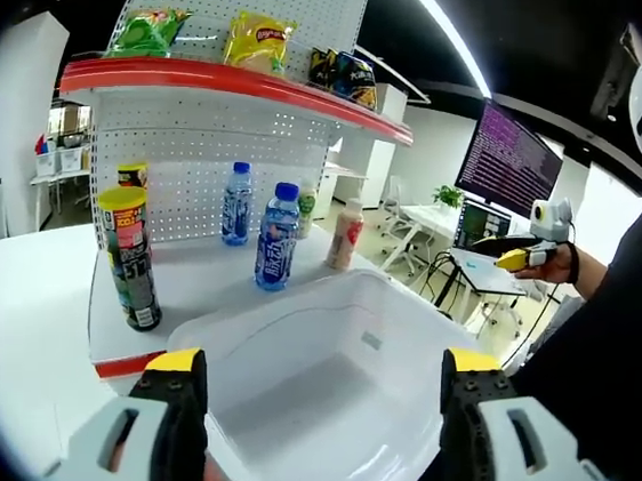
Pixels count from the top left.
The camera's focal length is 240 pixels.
Query: is the pink drink bottle at [346, 234] behind the monitor at [498, 160] depth-wise
(Y/N)
Result: N
Query: Distance of the white counter at [195, 274] from the lens? Give it in metres. Number only.
Result: 0.448
Query: How much further from the lens than the chips can at [130, 259] is point [488, 229]? Give it in metres. Number only.
Result: 0.656
Query: Tell me the distance from the viewpoint to the white shopping basket at [293, 323]. Give it in metres. Number only.
Result: 0.393
Query: distance camera the red shelf at [213, 74]
Give it in metres. Number only.
Result: 0.220
Query: What depth would a depth sensor at the camera report for point [232, 399]? Give it in metres. Number only.
Result: 0.331
Query: Please tell me whether point [403, 210] or point [302, 192] is farther from the camera.
Result: point [403, 210]
Query: How far is the white shopping basket at [293, 323] to the chips can at [130, 259]? Give it in metres. Number only.
Result: 0.276
